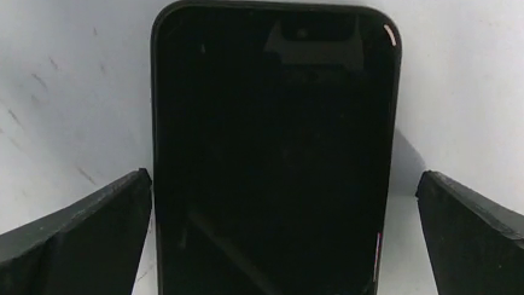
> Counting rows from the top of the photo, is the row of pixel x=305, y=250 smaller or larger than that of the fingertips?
larger
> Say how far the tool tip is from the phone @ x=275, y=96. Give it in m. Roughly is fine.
0.03 metres
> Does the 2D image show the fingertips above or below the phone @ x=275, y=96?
below
